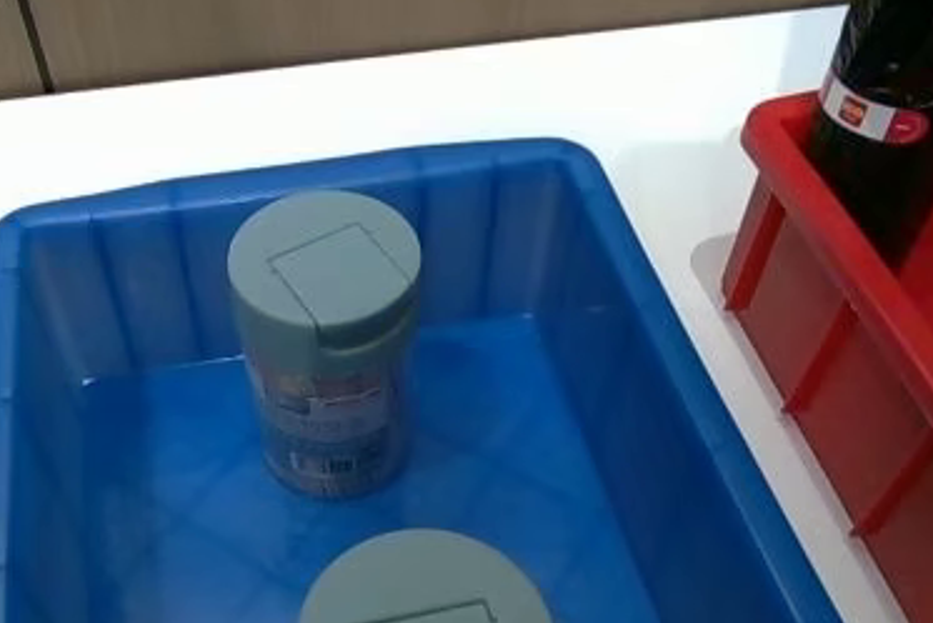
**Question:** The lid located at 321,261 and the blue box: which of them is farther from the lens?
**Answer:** Farther: the blue box

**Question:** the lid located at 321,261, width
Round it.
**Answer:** 5 centimetres wide.

